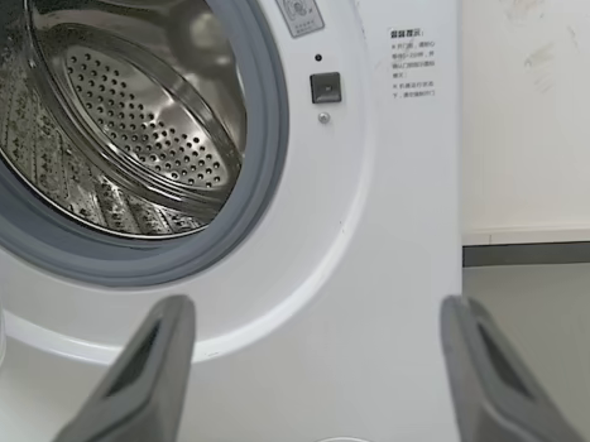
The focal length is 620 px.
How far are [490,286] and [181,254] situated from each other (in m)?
0.687

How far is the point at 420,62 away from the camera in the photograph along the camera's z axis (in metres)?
0.436

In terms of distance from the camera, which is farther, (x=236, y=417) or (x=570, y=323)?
(x=570, y=323)

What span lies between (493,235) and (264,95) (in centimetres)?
73.5

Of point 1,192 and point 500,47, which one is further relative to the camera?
point 500,47

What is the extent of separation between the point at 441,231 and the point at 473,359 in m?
0.406

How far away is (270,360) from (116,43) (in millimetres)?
535

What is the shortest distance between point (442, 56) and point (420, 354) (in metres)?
0.254

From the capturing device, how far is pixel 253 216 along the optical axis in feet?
1.745

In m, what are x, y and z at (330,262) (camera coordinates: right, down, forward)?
(0.029, 0.035, 0.522)

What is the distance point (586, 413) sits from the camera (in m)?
0.779

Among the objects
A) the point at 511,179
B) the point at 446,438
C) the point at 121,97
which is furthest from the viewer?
the point at 511,179

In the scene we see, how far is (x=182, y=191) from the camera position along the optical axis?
946mm

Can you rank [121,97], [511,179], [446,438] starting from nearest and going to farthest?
1. [446,438]
2. [121,97]
3. [511,179]

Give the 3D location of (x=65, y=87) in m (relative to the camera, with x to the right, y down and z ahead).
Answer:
(-0.333, -0.191, 0.927)

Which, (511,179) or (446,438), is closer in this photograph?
(446,438)

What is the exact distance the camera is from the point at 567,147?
3.384 feet

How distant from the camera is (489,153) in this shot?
41.81 inches

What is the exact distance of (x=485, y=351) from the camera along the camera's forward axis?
0.091m

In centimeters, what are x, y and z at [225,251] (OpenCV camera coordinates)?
(-6.2, 2.8, 55.4)

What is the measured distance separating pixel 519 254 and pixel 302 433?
66.1cm

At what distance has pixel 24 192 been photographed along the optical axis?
2.109 ft

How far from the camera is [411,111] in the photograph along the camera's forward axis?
0.451 m
